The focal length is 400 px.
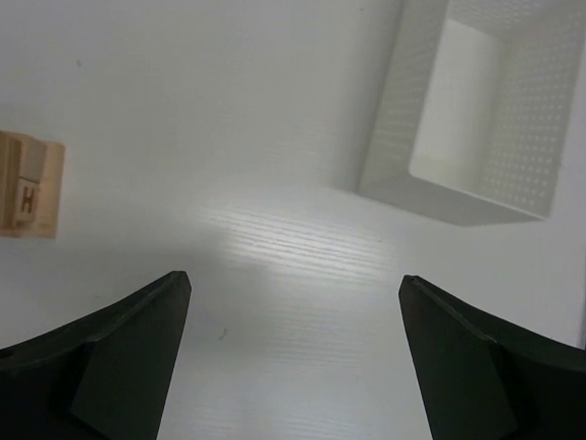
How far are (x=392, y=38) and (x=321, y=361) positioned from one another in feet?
1.02

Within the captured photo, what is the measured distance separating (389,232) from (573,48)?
0.21 metres

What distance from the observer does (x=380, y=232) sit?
0.37 meters

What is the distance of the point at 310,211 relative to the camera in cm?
35.7

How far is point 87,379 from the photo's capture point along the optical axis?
0.08 meters

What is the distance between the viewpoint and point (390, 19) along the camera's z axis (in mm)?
384

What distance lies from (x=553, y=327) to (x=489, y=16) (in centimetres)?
31.9

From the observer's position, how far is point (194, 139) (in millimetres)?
341

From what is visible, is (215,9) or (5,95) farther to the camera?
(215,9)

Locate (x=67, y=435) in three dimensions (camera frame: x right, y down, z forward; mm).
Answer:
(-40, 39, 70)

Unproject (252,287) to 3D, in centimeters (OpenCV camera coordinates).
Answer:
(-3.4, 5.8, 34.3)

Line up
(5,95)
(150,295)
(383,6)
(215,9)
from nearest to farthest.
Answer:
(150,295) < (5,95) < (215,9) < (383,6)

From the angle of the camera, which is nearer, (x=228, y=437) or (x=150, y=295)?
(x=150, y=295)

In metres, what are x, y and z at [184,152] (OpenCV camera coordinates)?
(-0.092, -0.057, 0.339)

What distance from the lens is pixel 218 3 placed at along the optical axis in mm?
353

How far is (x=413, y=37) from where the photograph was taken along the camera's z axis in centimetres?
34.1

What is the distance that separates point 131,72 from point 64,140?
0.255 feet

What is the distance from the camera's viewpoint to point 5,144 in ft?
0.84

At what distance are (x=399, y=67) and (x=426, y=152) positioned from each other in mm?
84

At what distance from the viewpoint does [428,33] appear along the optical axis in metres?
0.31

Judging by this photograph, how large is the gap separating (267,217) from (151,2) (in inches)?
8.19

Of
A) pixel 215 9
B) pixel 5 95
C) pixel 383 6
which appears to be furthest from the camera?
pixel 383 6

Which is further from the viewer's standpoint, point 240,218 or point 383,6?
point 383,6
